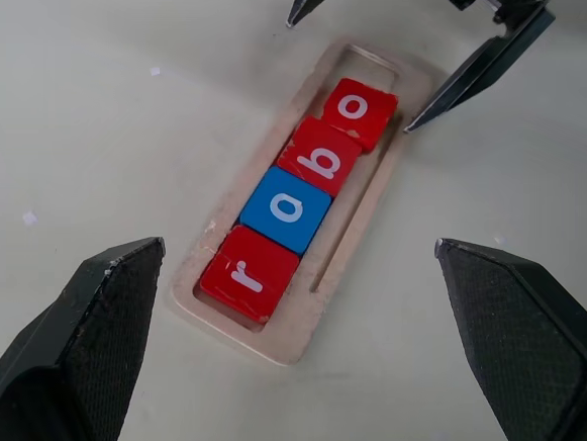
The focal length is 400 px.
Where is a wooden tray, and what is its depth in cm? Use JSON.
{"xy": [281, 340], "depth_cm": 15.6}
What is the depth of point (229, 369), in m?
0.155
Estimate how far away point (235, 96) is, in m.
0.202
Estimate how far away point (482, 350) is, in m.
0.082
